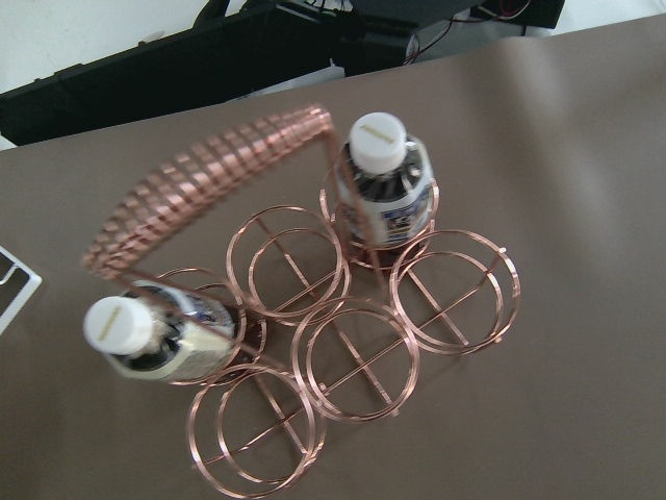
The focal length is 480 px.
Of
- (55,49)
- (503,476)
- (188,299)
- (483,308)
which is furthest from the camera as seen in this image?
(55,49)

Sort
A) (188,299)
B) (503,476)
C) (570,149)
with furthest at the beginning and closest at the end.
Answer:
1. (570,149)
2. (503,476)
3. (188,299)

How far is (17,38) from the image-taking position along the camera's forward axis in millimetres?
723

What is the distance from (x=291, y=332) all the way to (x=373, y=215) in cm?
18.8

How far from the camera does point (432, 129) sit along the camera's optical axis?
50.4cm

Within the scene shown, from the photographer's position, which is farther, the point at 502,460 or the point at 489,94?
the point at 489,94

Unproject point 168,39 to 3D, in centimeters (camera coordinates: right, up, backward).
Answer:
(-17.3, 22.3, -50.5)

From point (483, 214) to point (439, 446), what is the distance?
218mm

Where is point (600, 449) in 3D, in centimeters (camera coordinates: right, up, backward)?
(22.2, -16.4, -40.1)

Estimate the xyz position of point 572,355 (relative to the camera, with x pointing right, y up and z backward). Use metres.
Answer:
(0.210, -0.090, -0.425)

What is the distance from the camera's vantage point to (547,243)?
45.7cm

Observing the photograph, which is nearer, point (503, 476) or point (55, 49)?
point (503, 476)

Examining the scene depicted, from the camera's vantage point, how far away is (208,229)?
495 millimetres

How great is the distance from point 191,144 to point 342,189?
0.29 m

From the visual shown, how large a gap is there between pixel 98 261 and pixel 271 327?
303 millimetres

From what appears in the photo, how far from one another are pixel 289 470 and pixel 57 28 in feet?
2.33

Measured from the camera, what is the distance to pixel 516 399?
16.50 inches

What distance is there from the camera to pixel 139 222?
0.16 m

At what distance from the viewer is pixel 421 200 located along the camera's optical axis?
1.021 feet

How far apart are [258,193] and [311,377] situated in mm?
196

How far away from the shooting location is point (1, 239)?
517 millimetres

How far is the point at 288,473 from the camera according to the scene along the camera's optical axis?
1.378 ft

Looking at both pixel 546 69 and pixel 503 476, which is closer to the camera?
pixel 503 476
